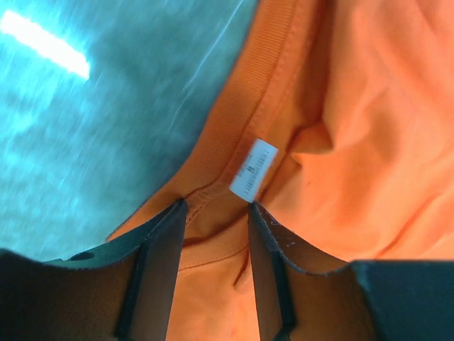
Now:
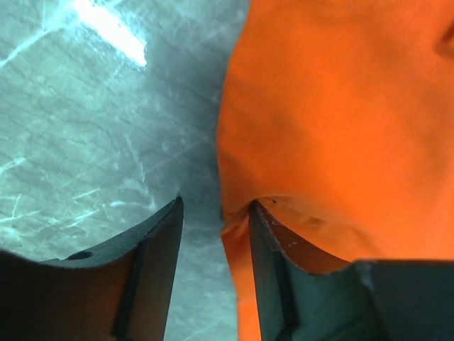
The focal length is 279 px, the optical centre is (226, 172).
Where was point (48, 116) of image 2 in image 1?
hidden
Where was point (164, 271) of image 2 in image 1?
on the gripper
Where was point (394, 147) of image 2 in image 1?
hidden
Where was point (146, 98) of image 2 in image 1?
hidden
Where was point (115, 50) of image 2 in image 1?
hidden
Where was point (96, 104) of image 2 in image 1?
hidden
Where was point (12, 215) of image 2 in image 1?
out of view
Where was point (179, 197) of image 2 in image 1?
moved
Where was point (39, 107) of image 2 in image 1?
hidden
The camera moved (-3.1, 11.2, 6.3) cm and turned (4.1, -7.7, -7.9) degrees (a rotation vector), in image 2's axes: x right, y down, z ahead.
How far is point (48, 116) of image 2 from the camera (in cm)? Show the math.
Match in image 1: hidden, so can't triangulate
Depth ≈ 12.2 cm
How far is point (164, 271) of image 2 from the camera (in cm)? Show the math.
Match in image 1: it moves with the camera, so can't triangulate
Depth ≈ 11.0 cm
